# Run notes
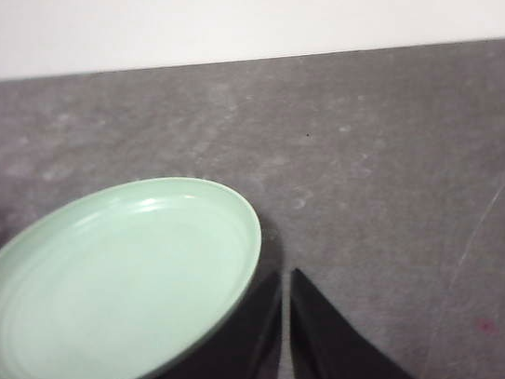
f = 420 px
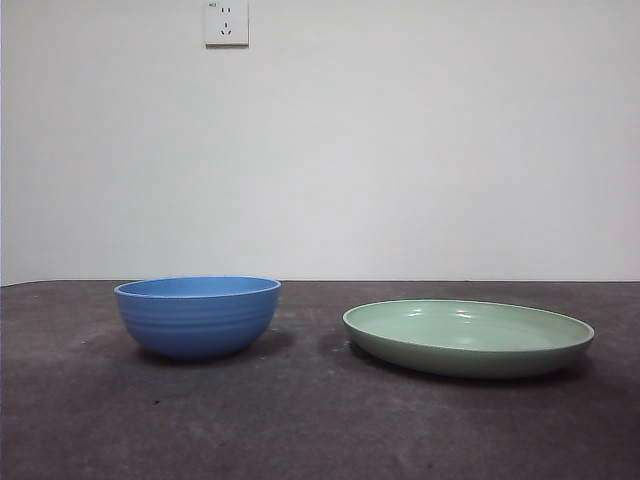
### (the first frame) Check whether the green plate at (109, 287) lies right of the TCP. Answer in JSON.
{"value": false}

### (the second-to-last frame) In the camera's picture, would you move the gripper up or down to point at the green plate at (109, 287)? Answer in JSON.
{"value": "down"}

